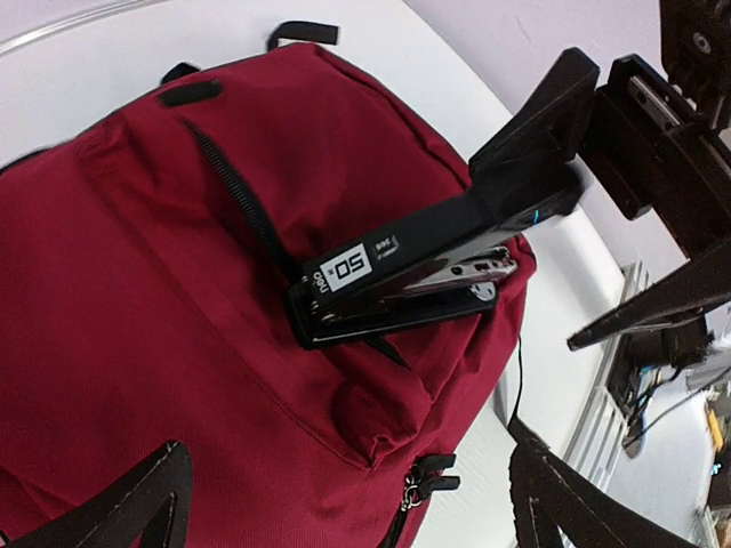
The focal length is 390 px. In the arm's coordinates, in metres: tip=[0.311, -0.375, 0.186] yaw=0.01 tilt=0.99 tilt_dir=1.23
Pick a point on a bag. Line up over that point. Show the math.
Bag: at (149, 336)
Going straight down, the gripper lands at: (271, 452)
Offset right in the image ≈ -0.061 m
Offset up in the image ≈ 0.047 m
Image right, in the arm's axes = (cos(yaw), sin(yaw)) = (cos(0.01), sin(0.01)) = (1.000, 0.010)
Image up, in the arm's axes = (-sin(yaw), cos(yaw)) = (-0.010, 1.000)
Move = offset right × image right + offset up × image up = -0.061 × (1.000, 0.010) + 0.047 × (-0.010, 1.000) = (-0.061, 0.046) m
New position = tip + move = (0.311, -0.375) + (-0.061, 0.046) = (0.250, -0.329) m
Length of the move = √((-0.061)² + 0.046²) = 0.076 m
Lined up before the move (within 0.02 m)? 0.076 ≥ 0.02, so no
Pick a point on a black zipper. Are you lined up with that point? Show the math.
Black zipper: at (425, 478)
Going straight down, the gripper lands at: (271, 452)
Offset right in the image ≈ 0.100 m
Offset up in the image ≈ -0.018 m
Image right, in the arm's axes = (cos(yaw), sin(yaw)) = (cos(0.01), sin(0.01)) = (1.000, 0.010)
Image up, in the arm's axes = (-sin(yaw), cos(yaw)) = (-0.010, 1.000)
Move = offset right × image right + offset up × image up = 0.100 × (1.000, 0.010) + (-0.018) × (-0.010, 1.000) = (0.100, -0.017) m
New position = tip + move = (0.311, -0.375) + (0.100, -0.017) = (0.411, -0.392) m
Length of the move = √(0.100² + (-0.017)²) = 0.101 m
Lined up (within 0.02 m)? 0.101 ≥ 0.02, so no
